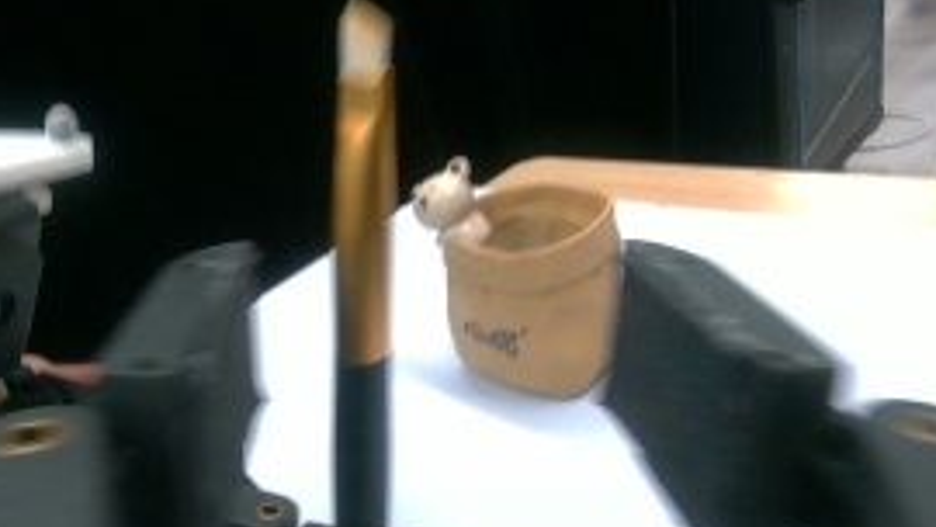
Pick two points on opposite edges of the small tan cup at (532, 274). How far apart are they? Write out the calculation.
Physical size ≈ 9.5 cm
Edges: (532, 188), (532, 390)
Size in the image = 390 - 188 = 202 px
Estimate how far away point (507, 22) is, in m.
1.375
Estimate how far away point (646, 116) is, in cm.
135.0
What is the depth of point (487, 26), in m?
1.356
